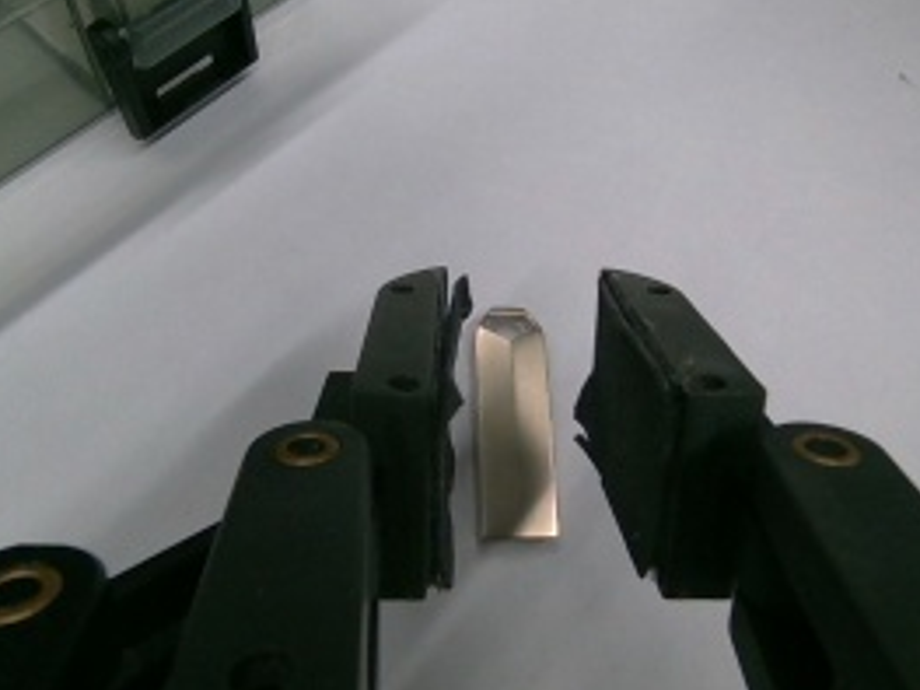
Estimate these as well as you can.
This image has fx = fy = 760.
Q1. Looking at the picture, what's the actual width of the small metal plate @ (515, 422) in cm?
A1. ~1.2 centimetres

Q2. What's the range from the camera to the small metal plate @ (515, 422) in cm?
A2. ~12.6 centimetres

